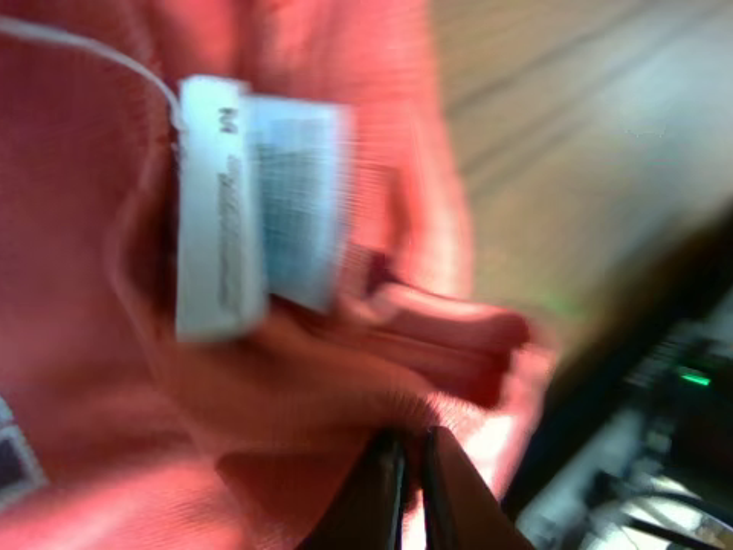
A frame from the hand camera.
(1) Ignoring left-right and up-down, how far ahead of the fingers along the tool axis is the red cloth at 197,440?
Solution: 1.0 inches along the approach axis.
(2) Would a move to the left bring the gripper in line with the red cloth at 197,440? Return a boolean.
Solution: True
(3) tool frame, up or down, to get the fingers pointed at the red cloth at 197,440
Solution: Go down.
